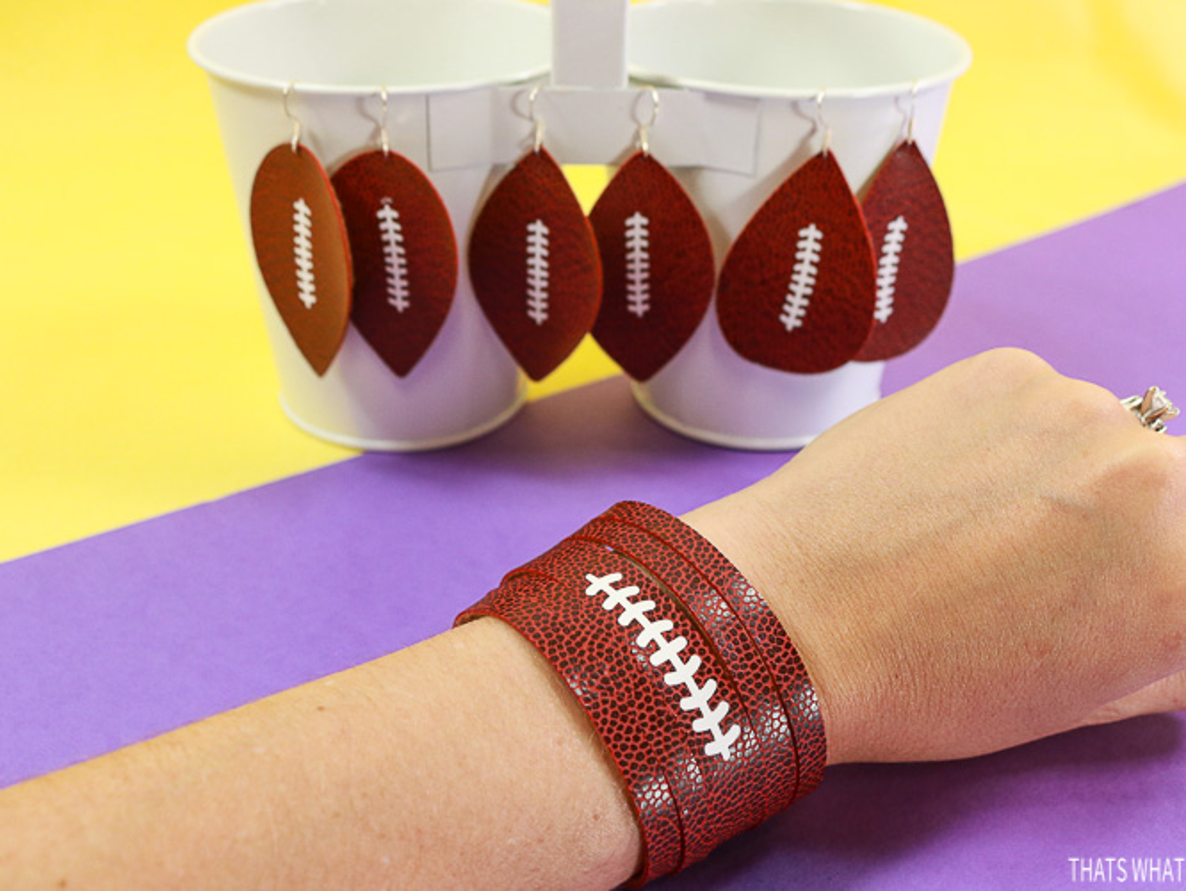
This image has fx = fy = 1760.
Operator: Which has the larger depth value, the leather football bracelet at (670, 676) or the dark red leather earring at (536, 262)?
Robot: The dark red leather earring.
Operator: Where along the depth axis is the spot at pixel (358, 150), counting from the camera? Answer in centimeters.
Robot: 46.0 centimeters.
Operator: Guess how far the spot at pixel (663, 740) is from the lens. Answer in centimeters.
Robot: 34.1 centimeters.
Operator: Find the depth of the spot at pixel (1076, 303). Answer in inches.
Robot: 25.2 inches.
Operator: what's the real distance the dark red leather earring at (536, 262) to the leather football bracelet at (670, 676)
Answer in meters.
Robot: 0.172 meters.
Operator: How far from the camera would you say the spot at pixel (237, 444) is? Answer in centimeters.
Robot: 51.4 centimeters.
